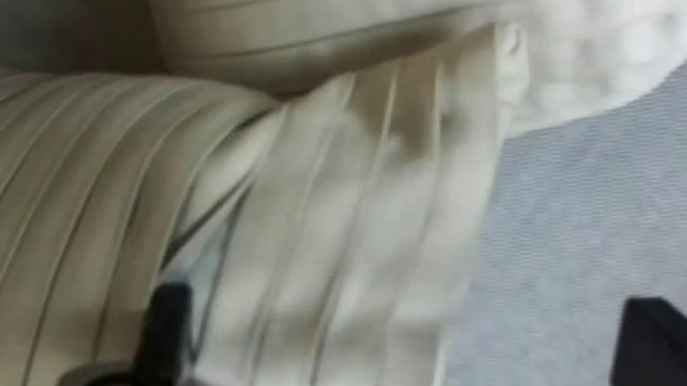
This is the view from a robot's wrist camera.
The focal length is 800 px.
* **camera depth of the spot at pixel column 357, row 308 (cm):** 16.3
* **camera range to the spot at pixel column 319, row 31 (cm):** 19.6
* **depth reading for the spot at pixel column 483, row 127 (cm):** 17.7
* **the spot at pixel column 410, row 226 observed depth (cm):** 17.0
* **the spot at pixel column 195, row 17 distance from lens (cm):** 20.7
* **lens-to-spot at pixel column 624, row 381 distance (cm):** 16.4
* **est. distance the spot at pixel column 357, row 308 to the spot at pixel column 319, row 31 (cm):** 7.1
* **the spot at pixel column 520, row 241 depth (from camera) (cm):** 28.8
